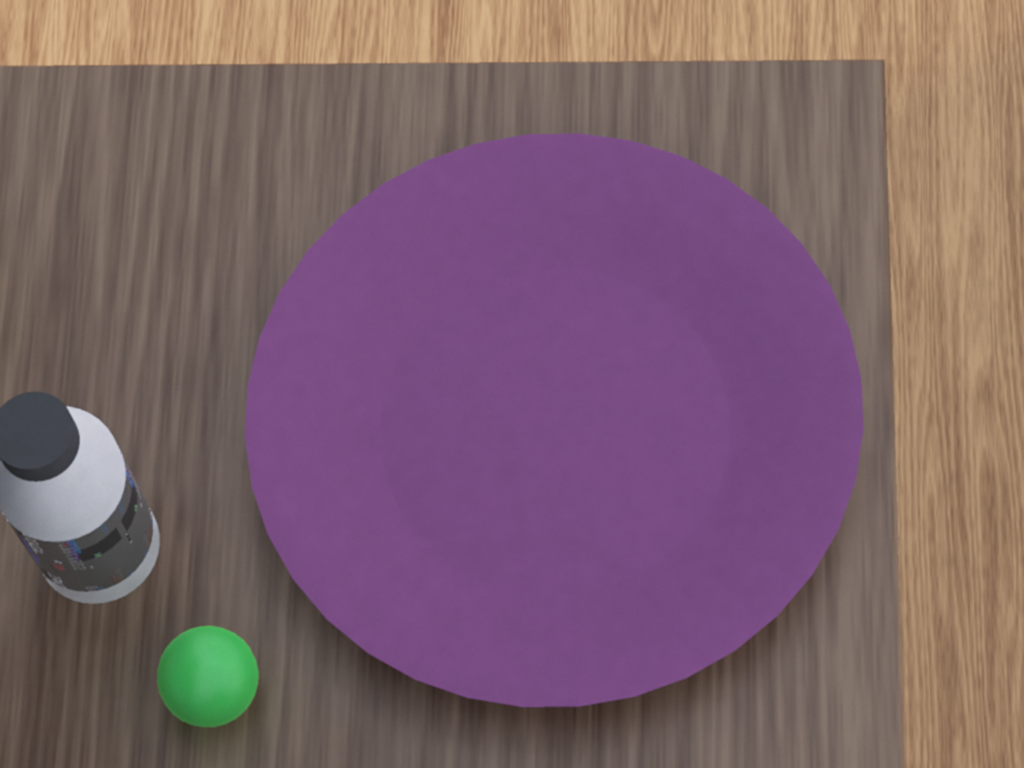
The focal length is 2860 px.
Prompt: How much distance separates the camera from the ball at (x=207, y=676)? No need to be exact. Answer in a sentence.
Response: The ball at (x=207, y=676) lies at roughly 108 cm from the camera.

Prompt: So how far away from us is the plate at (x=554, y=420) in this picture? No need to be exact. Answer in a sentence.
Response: In this image, the depth of the plate at (x=554, y=420) is roughly 115 cm.

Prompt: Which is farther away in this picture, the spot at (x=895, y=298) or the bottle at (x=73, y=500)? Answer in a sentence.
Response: Between the spot at (x=895, y=298) and the bottle at (x=73, y=500), the one lying at greater depth is the spot at (x=895, y=298).

